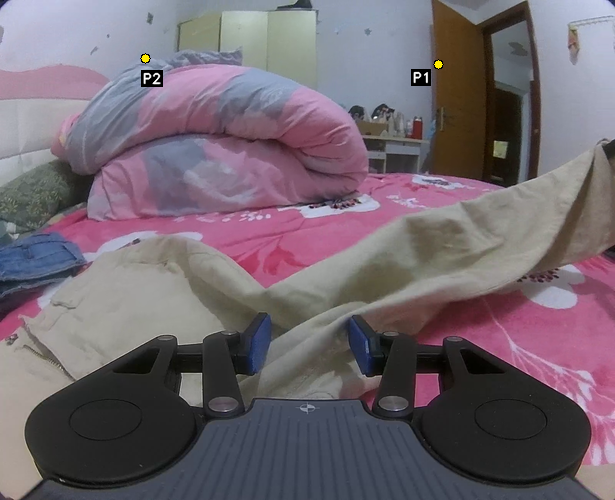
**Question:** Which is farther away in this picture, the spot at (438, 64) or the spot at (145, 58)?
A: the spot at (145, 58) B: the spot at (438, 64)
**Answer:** B: the spot at (438, 64)

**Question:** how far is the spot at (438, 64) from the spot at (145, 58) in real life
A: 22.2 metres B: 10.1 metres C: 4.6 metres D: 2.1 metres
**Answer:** D: 2.1 metres

